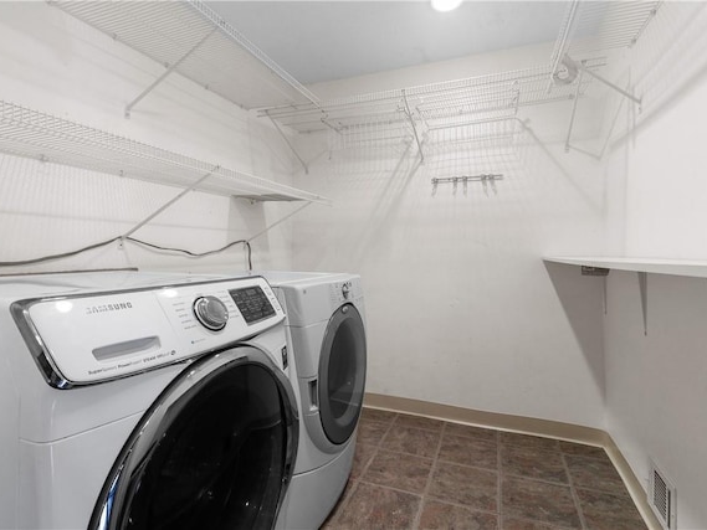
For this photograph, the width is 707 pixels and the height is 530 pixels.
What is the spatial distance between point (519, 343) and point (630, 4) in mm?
1712

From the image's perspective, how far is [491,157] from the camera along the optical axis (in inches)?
85.0

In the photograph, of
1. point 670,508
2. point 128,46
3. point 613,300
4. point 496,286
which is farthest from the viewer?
point 496,286

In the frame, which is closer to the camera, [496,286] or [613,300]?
[613,300]

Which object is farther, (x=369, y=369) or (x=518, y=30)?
(x=369, y=369)

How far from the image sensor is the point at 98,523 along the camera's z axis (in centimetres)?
55

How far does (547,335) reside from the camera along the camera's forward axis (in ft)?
6.72

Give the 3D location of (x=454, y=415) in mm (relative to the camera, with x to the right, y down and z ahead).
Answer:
(662, 986, 2244)

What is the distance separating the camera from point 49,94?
1.25 meters

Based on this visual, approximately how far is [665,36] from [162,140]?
7.11 feet

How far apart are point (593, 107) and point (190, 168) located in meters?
2.14

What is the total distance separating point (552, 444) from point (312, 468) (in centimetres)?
150

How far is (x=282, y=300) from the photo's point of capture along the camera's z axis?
1147 mm

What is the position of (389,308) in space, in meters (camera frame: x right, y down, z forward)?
(0.26, 0.31, 2.41)

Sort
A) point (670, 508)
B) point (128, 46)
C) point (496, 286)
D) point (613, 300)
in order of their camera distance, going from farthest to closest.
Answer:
point (496, 286), point (613, 300), point (128, 46), point (670, 508)

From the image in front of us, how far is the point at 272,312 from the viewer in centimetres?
102

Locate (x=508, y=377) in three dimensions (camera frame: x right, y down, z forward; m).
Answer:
(0.97, 0.71, 2.13)

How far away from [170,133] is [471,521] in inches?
87.0

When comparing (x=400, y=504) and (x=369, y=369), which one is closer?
(x=400, y=504)

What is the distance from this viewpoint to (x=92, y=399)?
0.55 m

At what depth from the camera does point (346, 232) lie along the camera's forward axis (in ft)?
8.30

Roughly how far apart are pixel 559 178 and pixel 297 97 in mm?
1648

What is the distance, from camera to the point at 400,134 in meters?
2.37
